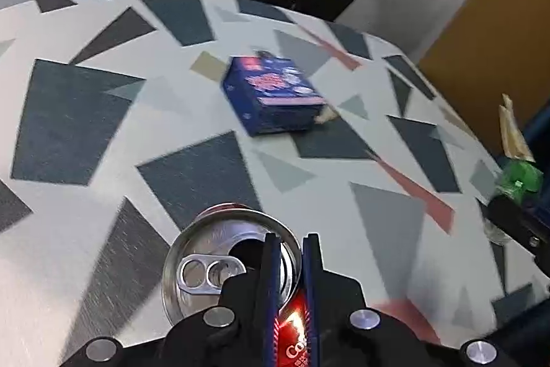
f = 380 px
<question>Jaw opening for the blue box at (268, 92) in cm?</question>
<answer>9.3</answer>
